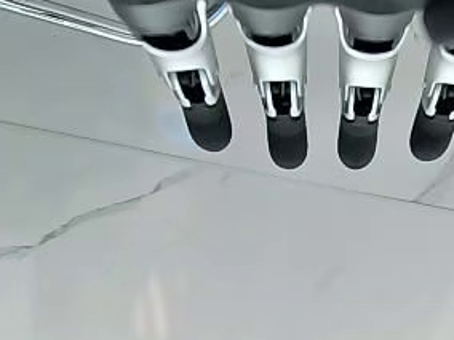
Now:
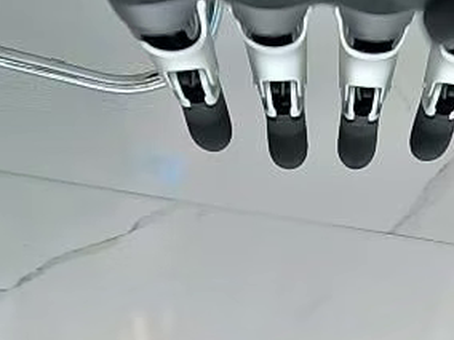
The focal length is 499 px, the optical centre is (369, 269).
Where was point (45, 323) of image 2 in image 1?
[69, 280]
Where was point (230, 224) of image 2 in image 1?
[254, 187]
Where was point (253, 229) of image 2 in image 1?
[276, 193]
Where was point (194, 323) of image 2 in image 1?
[215, 286]
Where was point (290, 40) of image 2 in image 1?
on the gripper
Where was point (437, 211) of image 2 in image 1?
out of view
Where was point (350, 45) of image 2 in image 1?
on the gripper
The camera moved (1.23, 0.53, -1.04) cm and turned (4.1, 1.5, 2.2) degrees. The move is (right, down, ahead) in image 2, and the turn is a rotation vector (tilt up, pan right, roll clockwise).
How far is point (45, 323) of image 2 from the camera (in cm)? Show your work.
In image 1: (69, 280)
Lens distortion: small
With the camera's turn undone = (69, 280) rotated by (-4.1, -1.5, -2.2) degrees = (51, 328)
Disparity in x = 51 - 45 = 6 px, too small to triangulate
Estimated depth: about 54.5 cm
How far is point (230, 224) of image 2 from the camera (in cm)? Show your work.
In image 1: (254, 187)
Lens distortion: small
With the camera's turn undone = (254, 187) rotated by (-4.1, -1.5, -2.2) degrees = (239, 228)
Disparity in x = 239 - 230 = 9 px, too small to triangulate
Estimated depth: about 59.9 cm
